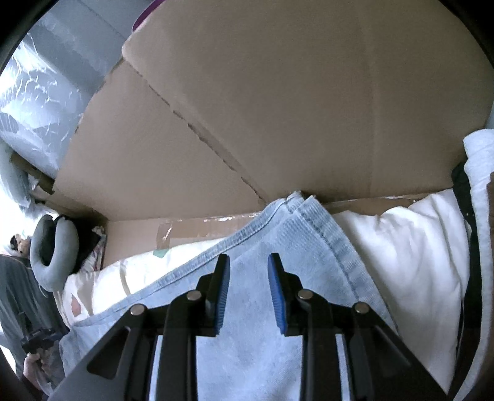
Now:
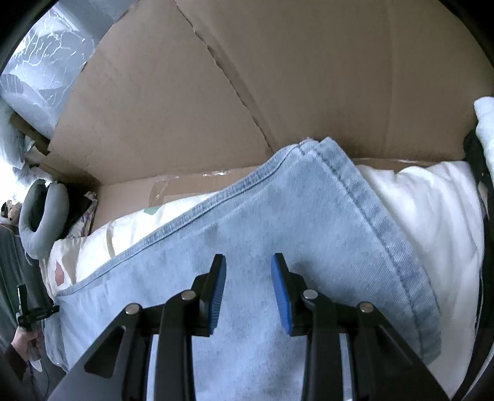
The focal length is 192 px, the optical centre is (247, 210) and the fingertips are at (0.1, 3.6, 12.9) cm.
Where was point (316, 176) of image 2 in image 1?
[302, 234]
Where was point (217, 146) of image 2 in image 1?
[213, 200]
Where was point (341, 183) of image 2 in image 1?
[324, 239]
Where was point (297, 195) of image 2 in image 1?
[285, 250]
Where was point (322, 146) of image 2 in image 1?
[305, 206]
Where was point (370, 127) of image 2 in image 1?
[352, 177]
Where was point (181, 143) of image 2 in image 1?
[179, 197]
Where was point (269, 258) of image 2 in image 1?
[264, 303]
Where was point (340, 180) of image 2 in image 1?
[323, 237]
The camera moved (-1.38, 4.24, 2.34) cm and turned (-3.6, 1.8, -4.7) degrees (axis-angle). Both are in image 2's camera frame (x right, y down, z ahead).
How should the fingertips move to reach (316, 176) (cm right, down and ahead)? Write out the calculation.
In image 1: (302, 234)
Lens distortion: small
With the camera's turn undone = (302, 234) rotated by (3.6, -1.8, 4.7) degrees = (294, 226)
Shift in y = 226 - 176 = 50 px
Pixels from centre = 226 - 210 = 16 px
Depth = (focal length * move down - pixels from centre * move ahead) / shift = (192 * 4.24 - 16 * 2.34) / 50 = (814.08 - 37.44) / 50 = 776.64 / 50 = 15.5 cm
Right of the camera ≈ 5.9 cm
Down from the camera ≈ -2.9 cm
From the fingertips = (right, down, depth) - fingertips = (5.9, -2.9, 15.5) - (0.1, 3.6, 12.9) = (5.8, -6.5, 2.6) cm
Between the fingers? no
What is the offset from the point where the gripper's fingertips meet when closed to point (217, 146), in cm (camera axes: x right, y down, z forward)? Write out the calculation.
In image 1: (213, 200)
Lens distortion: small
With the camera's turn undone = (213, 200) rotated by (3.6, -1.8, 4.7) degrees = (208, 185)
Shift in y = 185 - 146 = 39 px
Pixels from centre = 185 - 210 = -25 px
Depth = (focal length * move down - pixels from centre * move ahead) / shift = (192 * 4.24 - (-25) * 2.34) / 39 = (814.08 - (-58.5)) / 39 = 872.58 / 39 = 22.4 cm
Right of the camera ≈ -3.7 cm
Down from the camera ≈ -7.8 cm
From the fingertips = (right, down, depth) - fingertips = (-3.7, -7.8, 22.4) - (0.1, 3.6, 12.9) = (-3.8, -11.4, 9.5) cm
Between the fingers? no
